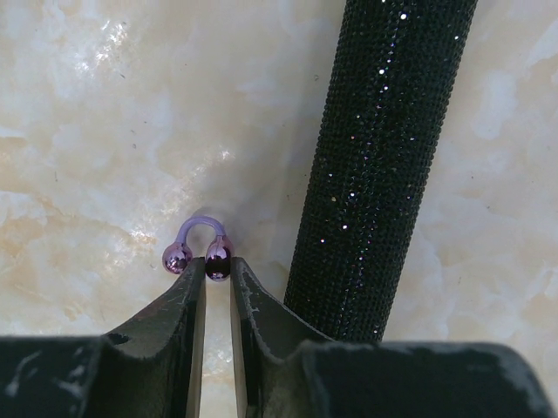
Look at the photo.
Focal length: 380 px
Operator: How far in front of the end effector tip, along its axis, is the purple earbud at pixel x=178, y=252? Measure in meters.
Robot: 0.010 m
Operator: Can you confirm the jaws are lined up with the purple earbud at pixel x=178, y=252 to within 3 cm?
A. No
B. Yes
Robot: B
